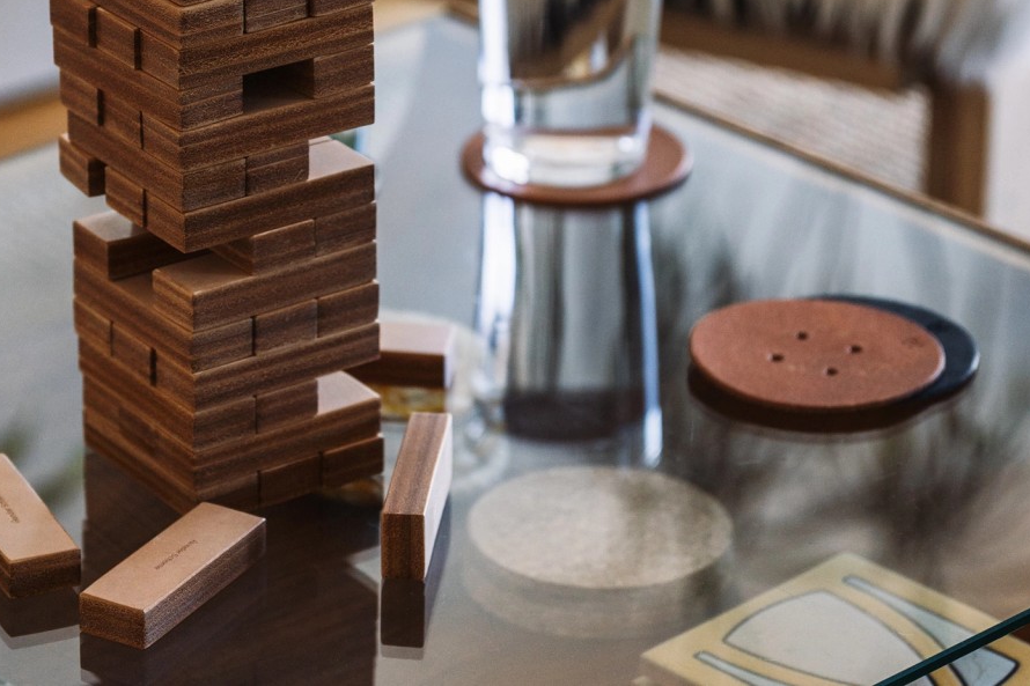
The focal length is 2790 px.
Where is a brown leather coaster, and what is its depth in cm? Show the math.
Location: (814, 354)
Opposite edges: (690, 346), (944, 363)
Span in pixels = √((944 − 690)² + (363 − 346)²) = 255 px
True span ≈ 9.1 cm
Distance = focal length × true span ÷ span in pixels = 2790 × 9.1 ÷ 255 = 99.6 cm
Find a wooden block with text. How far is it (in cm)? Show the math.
Location: (171, 575)
Opposite edges: (83, 633), (258, 517)
Span in pixels = √((258 − 83)² + (633 − 517)²) = 210 px
True span ≈ 6.5 cm
Distance = focal length × true span ÷ span in pixels = 2790 × 6.5 ÷ 210 = 86.4 cm
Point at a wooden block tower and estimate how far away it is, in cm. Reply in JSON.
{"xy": [223, 167], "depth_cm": 85.9}
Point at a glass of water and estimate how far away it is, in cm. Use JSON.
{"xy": [568, 0], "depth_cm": 111.4}
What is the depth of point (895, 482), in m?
0.932
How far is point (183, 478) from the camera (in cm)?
90.5
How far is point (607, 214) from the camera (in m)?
1.123
